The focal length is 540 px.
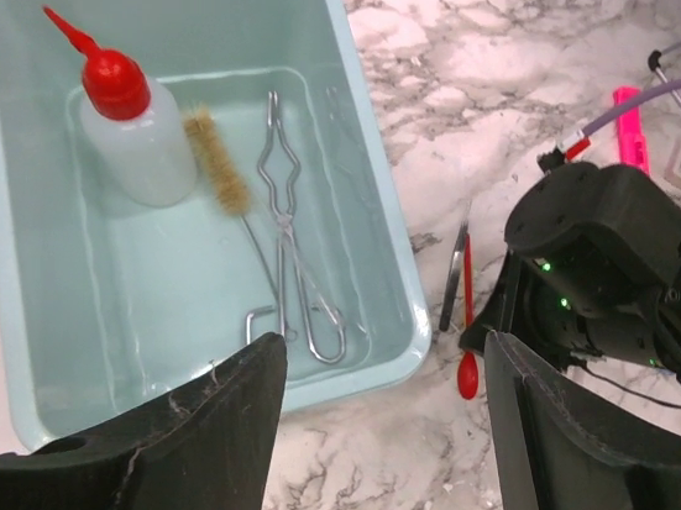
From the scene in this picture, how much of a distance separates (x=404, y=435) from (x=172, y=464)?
14.73 inches

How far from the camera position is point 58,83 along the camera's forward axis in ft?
1.314

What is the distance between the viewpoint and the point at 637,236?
0.715ft

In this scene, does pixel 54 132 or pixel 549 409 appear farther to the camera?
pixel 54 132

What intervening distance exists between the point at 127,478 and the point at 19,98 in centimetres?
33.7

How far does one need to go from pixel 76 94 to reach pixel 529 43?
0.426 metres

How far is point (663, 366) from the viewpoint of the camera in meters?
0.245

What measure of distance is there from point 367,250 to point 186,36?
0.205 m

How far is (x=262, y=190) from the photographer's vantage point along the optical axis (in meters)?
0.469

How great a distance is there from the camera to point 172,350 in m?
0.425

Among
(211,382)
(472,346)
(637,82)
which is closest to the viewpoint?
(211,382)

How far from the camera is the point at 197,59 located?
17.10 inches

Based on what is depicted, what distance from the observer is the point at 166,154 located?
390mm

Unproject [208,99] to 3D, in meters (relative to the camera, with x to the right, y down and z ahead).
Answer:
(-0.107, -0.128, 0.466)

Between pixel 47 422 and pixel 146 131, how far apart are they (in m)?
0.183

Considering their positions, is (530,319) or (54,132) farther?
(54,132)

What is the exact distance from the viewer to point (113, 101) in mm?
334

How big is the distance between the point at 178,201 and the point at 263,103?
11.4cm

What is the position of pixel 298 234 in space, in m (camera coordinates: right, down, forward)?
(-0.033, -0.017, 0.459)

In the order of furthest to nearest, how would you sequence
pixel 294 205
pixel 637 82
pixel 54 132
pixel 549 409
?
pixel 637 82 > pixel 294 205 > pixel 54 132 > pixel 549 409

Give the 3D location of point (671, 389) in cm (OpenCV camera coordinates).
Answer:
(31.0, 12.6, 45.9)

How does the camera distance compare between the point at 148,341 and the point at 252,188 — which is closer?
the point at 148,341

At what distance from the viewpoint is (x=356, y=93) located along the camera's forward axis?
13.51 inches
